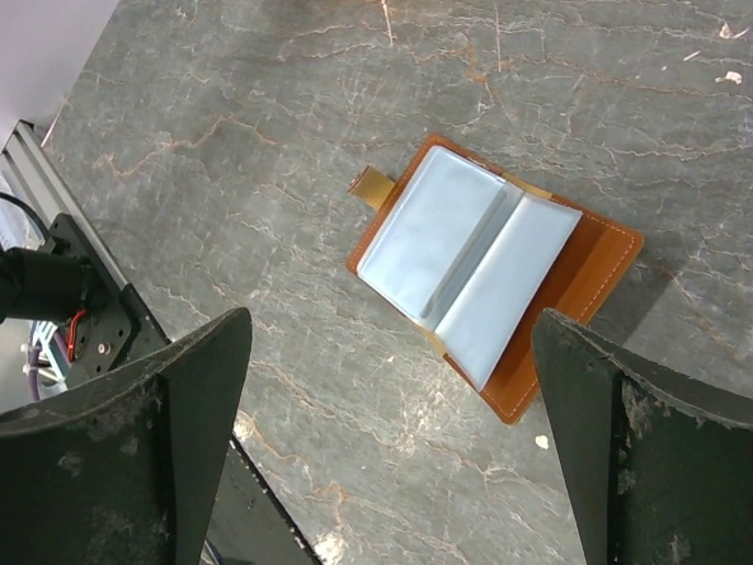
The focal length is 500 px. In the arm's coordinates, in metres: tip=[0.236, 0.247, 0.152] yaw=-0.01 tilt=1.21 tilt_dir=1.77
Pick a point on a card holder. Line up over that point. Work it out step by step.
Card holder: at (599, 250)
Spot straight below the gripper: (491, 347)
Offset right in the image ≈ 0.052 m
Offset up in the image ≈ 0.040 m
Image right, in the arm's axes = (cos(yaw), sin(yaw)) = (cos(-0.01), sin(-0.01)) = (1.000, -0.010)
Image up, in the arm's axes = (-sin(yaw), cos(yaw)) = (0.010, 1.000)
Move = offset right × image right + offset up × image up = 0.052 × (1.000, -0.010) + 0.040 × (0.010, 1.000) = (0.052, 0.039) m
Target = tip + move = (0.236, 0.247) + (0.052, 0.039) = (0.288, 0.286) m
Distance to move = √(0.052² + 0.039²) = 0.065 m
Already lined up (within 0.02 m)? 0.065 ≥ 0.02, so no
